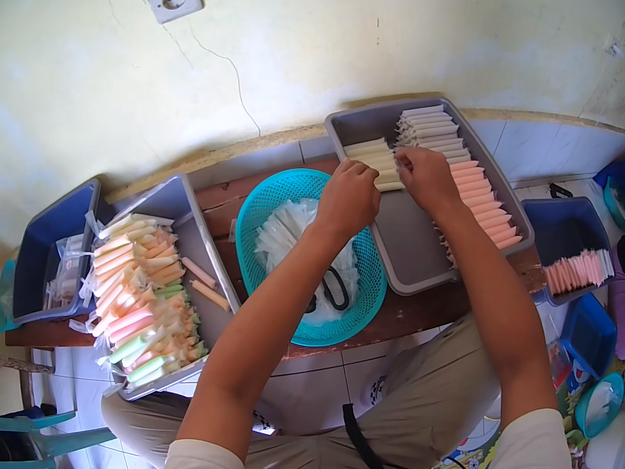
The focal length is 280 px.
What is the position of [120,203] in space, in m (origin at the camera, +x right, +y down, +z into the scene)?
(-0.518, -0.094, 0.609)

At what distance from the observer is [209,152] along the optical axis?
634 mm

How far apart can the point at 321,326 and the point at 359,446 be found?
0.238 m

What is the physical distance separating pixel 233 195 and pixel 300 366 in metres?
0.524

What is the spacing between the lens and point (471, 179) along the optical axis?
0.477 metres

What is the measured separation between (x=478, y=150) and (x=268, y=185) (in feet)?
1.430

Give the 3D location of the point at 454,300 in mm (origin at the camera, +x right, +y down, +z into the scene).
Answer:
(279, 123, 473)

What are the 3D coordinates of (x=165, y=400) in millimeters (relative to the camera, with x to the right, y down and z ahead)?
(-267, 292, 374)

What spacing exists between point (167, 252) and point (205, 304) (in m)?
0.137

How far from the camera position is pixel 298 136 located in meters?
0.620

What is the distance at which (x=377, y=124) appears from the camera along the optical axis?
571 millimetres

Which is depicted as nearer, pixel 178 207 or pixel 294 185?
pixel 294 185

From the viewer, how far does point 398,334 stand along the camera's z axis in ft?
1.546

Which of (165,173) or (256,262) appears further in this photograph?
(165,173)

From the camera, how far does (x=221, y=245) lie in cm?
62.1

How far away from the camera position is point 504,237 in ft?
1.374

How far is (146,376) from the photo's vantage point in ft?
1.149

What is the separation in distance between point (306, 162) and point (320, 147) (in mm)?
52

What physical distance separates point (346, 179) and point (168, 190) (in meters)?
0.413

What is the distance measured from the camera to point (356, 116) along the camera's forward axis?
538mm
